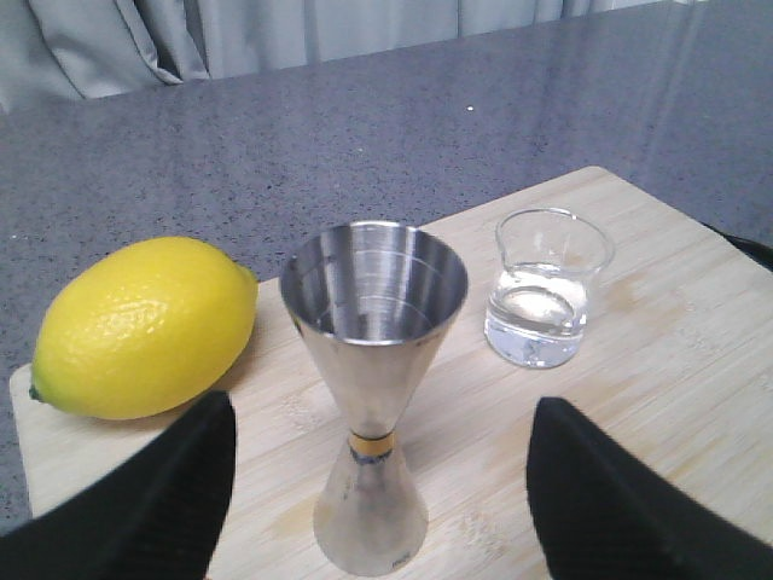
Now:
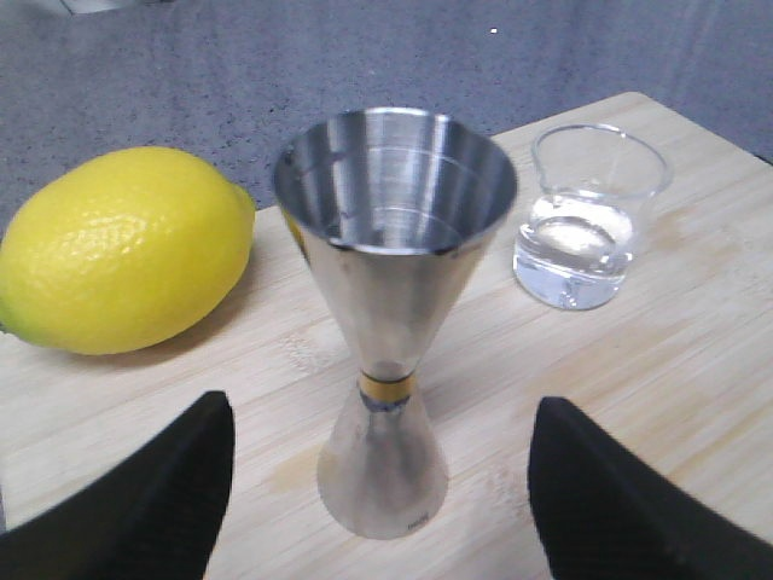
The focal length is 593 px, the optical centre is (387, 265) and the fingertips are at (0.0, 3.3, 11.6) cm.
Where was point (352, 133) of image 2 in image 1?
[340, 241]
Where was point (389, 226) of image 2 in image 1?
[372, 310]
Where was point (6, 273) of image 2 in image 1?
[47, 352]
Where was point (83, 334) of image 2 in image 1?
[112, 402]
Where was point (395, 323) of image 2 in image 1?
[377, 394]
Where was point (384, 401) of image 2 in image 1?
[370, 455]
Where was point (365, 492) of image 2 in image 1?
[355, 535]
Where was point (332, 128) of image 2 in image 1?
[325, 239]
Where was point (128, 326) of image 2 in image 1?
[150, 394]
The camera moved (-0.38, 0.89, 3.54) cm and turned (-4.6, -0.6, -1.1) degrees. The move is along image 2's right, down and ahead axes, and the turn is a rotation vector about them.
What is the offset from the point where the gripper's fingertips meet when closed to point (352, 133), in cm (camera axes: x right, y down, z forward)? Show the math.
In image 1: (340, 241)
Lens distortion: small
Without the rotation = (340, 241) rotated by (4.6, 0.6, 1.1) degrees = (347, 192)
Shift in y = 192 - 133 = 59 px
Pixels from centre = 192 - 265 = -73 px
Depth = (focal length · move down - pixels from centre · move ahead) / shift = (593 · 0.89 - (-73) · 3.54) / 59 = (527.77 - (-258.42)) / 59 = 786.19 / 59 = 13.3 cm
Right of the camera = (x - centre x) · depth / focal length = (352 - 387) · 13.3 / 593 = -0.8 cm
Down from the camera = (y - centre y) · depth / focal length = (133 - 265) · 13.3 / 593 = -3.0 cm
From the fingertips = (right, down, depth) - fingertips = (-0.8, -3.0, 13.3) - (0.0, 3.3, 11.6) = (-0.8, -6.3, 1.7) cm
Between the fingers? no
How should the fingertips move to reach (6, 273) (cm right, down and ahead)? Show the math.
In image 1: (47, 352)
Lens distortion: small
Without the rotation = (47, 352) rotated by (4.6, 0.6, 1.1) degrees = (57, 297)
Shift in x = 57 - 6 = 51 px
Pixels from centre = 57 - 387 = -330 px
Depth = (focal length · move right - pixels from centre · move ahead) / shift = (593 · (-0.38) - (-330) · 3.54) / 51 = (-225.34 - (-1168.2)) / 51 = 942.86 / 51 = 18.5 cm
Right of the camera ≈ -11.7 cm
Down from the camera ≈ 0.2 cm
From the fingertips = (right, down, depth) - fingertips = (-11.7, 0.2, 18.5) - (0.0, 3.3, 11.6) = (-11.7, -3.1, 6.9) cm
Between the fingers? no
